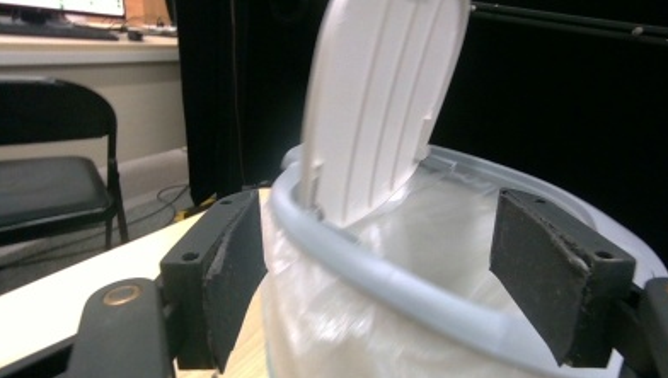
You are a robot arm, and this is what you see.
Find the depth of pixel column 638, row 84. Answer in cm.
89.8 centimetres

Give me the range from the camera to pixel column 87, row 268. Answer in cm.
47.8 centimetres

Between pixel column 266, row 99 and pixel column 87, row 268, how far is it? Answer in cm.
117.4 centimetres

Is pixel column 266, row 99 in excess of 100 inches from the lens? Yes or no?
no

